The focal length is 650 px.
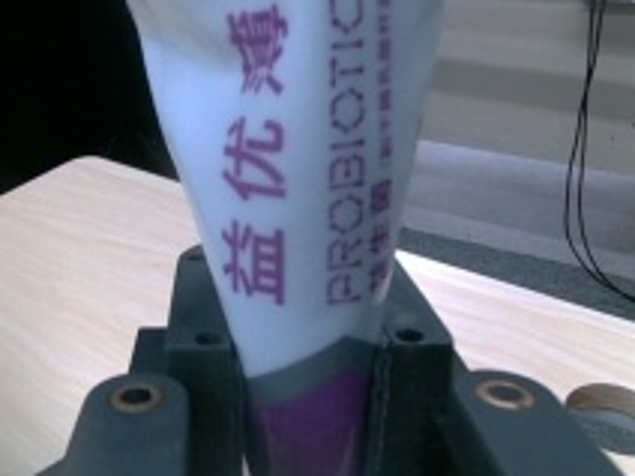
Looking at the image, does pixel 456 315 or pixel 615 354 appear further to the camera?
pixel 456 315

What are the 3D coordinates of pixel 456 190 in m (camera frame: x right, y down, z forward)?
(0.328, -0.115, 1.638)

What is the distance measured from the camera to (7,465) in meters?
0.34

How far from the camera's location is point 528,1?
52.13 inches

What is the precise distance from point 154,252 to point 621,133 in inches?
44.87

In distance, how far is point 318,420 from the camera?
0.254 ft

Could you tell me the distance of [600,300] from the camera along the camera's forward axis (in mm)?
1496

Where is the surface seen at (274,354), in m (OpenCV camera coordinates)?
(-0.005, 0.013, 0.073)

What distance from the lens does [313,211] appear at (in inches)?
2.51

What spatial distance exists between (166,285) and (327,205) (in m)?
0.43

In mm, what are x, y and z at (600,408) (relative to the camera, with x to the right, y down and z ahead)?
(157, 97, 390)

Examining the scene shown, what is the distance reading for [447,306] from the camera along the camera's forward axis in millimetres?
450

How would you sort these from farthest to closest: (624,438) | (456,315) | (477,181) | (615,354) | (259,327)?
(477,181) > (456,315) > (615,354) > (624,438) > (259,327)

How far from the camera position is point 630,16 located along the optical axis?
1256 millimetres

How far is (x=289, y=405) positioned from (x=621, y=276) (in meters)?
1.61

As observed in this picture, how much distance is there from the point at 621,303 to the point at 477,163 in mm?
427

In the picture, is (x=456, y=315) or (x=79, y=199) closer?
(x=456, y=315)

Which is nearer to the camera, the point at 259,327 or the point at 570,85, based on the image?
the point at 259,327

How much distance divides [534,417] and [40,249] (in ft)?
1.73

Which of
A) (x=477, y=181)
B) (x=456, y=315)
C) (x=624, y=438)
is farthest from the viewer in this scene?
(x=477, y=181)

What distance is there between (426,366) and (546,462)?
0.02 m

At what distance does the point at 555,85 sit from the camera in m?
1.39

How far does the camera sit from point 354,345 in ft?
0.25
